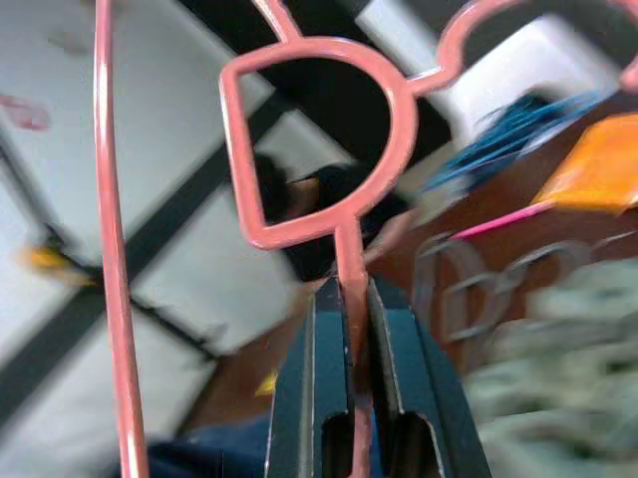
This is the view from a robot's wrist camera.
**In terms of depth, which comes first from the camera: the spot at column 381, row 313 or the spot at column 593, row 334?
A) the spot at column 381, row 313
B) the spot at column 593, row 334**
A) the spot at column 381, row 313

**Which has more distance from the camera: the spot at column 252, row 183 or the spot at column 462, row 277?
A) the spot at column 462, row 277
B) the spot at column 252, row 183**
A) the spot at column 462, row 277

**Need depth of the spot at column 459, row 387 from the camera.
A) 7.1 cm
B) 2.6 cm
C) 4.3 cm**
A) 7.1 cm

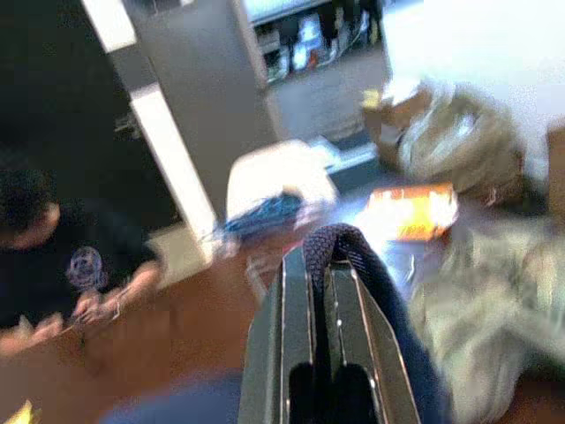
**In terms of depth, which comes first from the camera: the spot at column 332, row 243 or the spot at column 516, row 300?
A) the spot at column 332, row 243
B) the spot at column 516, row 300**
A) the spot at column 332, row 243

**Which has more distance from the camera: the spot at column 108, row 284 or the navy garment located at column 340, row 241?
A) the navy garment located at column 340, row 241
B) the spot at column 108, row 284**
B) the spot at column 108, row 284

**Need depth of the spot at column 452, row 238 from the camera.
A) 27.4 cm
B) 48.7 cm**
B) 48.7 cm

